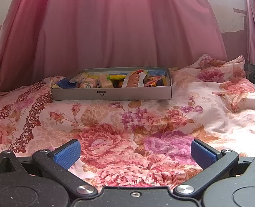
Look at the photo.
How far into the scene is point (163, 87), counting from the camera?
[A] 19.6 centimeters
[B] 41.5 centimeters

[B] 41.5 centimeters

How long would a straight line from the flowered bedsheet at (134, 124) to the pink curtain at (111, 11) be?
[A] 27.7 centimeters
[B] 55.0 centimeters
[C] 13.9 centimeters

[B] 55.0 centimeters

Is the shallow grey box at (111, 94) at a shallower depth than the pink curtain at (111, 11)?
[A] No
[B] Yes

[B] Yes

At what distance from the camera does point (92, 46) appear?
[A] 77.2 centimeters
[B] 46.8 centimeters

[A] 77.2 centimeters

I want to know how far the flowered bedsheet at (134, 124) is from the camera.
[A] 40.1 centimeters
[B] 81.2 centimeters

[A] 40.1 centimeters

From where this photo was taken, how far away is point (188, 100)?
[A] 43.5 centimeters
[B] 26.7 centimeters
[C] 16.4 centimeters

[A] 43.5 centimeters

